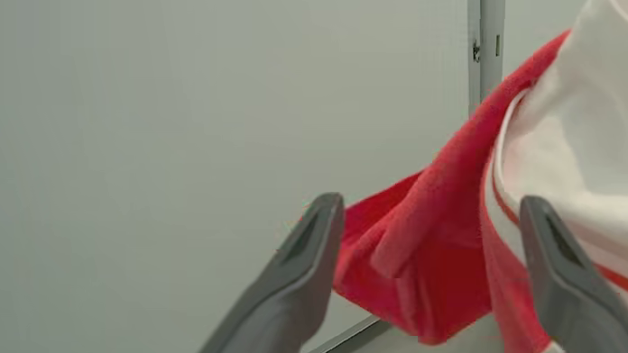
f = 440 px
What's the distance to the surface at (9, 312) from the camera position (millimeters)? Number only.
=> 497
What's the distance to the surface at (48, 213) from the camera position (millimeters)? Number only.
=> 483
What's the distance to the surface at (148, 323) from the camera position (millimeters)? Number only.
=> 568
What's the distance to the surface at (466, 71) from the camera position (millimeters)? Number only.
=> 671
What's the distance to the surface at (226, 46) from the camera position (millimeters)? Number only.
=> 501
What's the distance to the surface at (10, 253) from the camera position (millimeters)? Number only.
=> 480
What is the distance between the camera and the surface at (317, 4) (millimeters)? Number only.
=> 528
